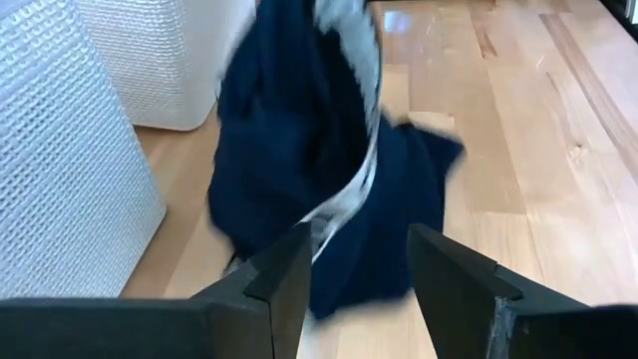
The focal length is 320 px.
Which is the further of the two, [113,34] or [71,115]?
[113,34]

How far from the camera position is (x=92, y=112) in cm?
18.7

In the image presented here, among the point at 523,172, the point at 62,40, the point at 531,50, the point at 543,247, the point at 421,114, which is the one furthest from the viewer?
the point at 531,50

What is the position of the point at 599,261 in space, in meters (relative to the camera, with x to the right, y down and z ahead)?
(0.201, 0.057, 0.231)

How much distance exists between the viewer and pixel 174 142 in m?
0.361

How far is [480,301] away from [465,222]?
0.715 ft

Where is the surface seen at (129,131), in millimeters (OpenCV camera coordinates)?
(-135, -37, 224)

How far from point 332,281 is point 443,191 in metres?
0.131

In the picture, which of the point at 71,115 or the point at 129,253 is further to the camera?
the point at 129,253

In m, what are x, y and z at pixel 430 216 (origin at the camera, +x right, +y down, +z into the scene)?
(0.090, 0.028, 0.267)

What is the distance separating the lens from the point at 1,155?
142 mm

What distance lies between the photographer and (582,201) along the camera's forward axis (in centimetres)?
26.4

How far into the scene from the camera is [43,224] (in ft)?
0.552

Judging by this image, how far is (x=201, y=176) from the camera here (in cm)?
32.5

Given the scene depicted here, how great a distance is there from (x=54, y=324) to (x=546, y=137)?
380 millimetres

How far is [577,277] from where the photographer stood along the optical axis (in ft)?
0.740

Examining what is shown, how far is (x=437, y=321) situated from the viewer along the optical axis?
82mm

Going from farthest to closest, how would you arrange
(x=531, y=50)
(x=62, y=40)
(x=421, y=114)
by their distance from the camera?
(x=531, y=50), (x=421, y=114), (x=62, y=40)

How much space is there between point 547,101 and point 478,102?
7.1 cm

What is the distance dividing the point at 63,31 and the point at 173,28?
126 mm

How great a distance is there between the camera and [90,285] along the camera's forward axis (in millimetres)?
210

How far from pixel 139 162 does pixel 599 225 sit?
0.357m
